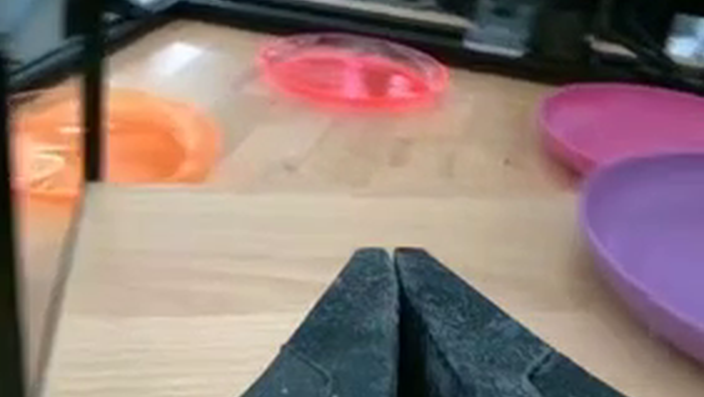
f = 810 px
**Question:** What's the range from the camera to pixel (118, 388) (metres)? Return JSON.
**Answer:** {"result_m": 0.266}

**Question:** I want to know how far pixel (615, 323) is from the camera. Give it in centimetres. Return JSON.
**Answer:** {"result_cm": 33.1}

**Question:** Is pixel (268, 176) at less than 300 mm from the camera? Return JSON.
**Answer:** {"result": false}

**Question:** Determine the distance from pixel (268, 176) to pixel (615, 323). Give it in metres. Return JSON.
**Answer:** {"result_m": 0.245}

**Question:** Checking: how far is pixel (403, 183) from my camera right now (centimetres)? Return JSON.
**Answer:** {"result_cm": 51.8}

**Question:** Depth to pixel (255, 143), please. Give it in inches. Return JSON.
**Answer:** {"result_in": 21.6}

